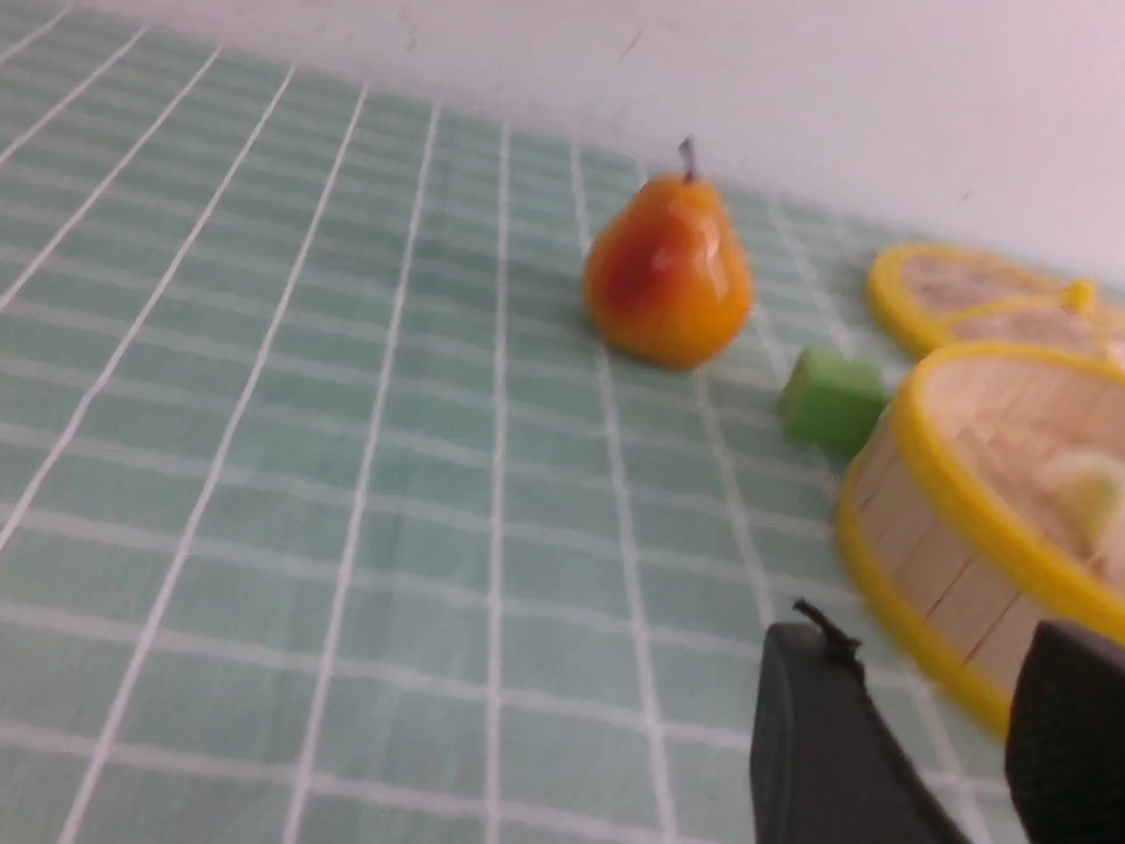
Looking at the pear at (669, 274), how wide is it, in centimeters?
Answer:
7 centimeters
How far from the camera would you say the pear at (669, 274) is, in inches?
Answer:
17 inches
